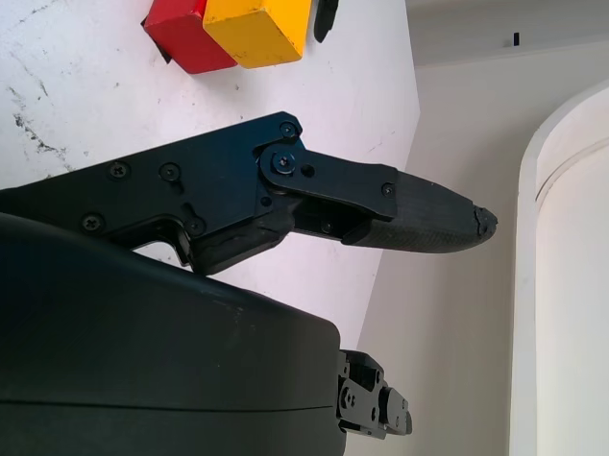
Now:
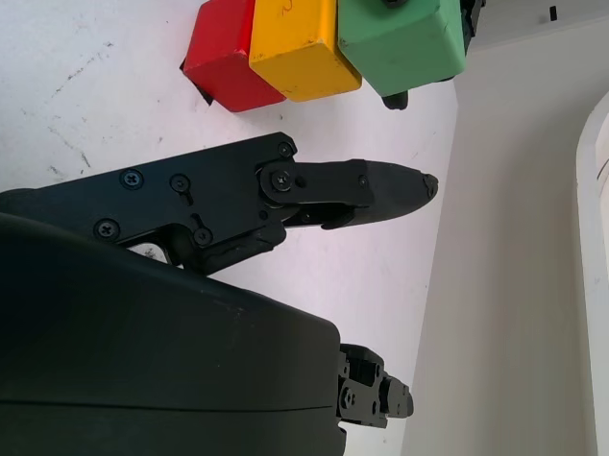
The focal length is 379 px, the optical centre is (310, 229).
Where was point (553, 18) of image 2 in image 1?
[516, 44]
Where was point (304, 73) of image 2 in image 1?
[251, 39]
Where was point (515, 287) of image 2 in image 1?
[458, 286]
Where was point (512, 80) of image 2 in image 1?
[474, 95]
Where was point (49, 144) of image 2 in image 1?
[9, 67]
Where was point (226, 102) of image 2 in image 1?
[183, 62]
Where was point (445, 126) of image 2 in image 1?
[404, 128]
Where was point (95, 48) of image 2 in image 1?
out of view
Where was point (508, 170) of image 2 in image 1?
[463, 178]
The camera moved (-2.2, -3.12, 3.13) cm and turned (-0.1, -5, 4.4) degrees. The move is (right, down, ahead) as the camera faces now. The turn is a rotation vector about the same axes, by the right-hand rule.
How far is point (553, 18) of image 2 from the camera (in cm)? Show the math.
Same point in image 1: (516, 44)
Lens distortion: small
With the camera's turn undone = (516, 44) rotated by (0.1, 5, -4.4) degrees = (545, 16)
Disparity in x = 545 - 553 = -8 px, too small to triangulate
Depth ≈ 171.5 cm
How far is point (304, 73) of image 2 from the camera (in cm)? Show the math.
Same point in image 1: (251, 39)
Lens distortion: small
With the camera's turn undone = (251, 39) rotated by (0.1, 5, -4.4) degrees = (270, 44)
Disparity in x = 270 - 304 = -34 px
Pixels from centre = 270 - 310 = -40 px
Depth = (focal length * move right - pixels from centre * move ahead) / disparity = (379 * (-2.2) - (-40) * 3.13) / (-34) = (-833.8 - (-125.2)) / (-34) = -708.6 / (-34) = 20.8 cm
